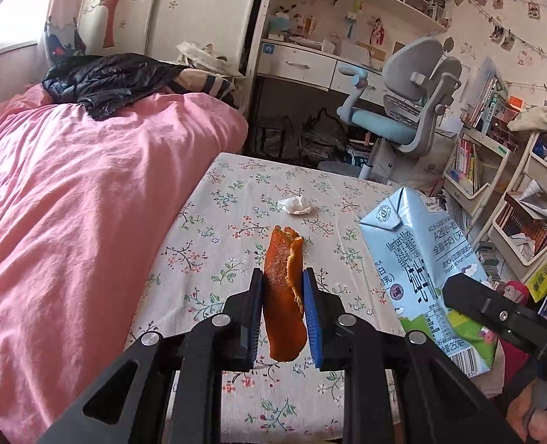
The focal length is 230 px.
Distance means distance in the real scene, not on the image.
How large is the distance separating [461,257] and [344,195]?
38.2 cm

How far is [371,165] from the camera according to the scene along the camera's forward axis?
3.515ft

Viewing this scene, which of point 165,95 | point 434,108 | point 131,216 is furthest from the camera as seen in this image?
point 434,108

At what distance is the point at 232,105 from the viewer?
934 mm

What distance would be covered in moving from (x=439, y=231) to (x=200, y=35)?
134.0cm

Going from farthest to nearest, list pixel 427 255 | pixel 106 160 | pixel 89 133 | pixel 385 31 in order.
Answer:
pixel 385 31 → pixel 89 133 → pixel 106 160 → pixel 427 255

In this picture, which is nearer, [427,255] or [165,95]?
[427,255]

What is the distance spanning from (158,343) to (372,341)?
0.235ft

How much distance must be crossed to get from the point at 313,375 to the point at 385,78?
92.4cm

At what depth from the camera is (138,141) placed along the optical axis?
14.18 inches

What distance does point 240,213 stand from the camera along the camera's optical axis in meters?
0.353

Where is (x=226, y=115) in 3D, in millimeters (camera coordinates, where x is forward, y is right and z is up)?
(649, -143, 322)

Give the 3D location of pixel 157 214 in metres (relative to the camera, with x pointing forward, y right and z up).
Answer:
(0.288, -0.156, 0.010)

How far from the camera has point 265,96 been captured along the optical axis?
1584 millimetres

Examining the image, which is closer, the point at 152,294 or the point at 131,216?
the point at 152,294

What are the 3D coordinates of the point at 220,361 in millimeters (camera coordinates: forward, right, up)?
(65, -17, -45)

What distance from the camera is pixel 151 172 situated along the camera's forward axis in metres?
0.317

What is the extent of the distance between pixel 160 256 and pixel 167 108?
485mm

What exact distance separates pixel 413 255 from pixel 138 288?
0.799 feet

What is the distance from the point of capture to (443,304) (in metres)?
0.094

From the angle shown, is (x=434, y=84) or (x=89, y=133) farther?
(x=434, y=84)

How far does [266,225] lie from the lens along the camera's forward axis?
345 millimetres

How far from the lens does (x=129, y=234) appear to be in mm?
232
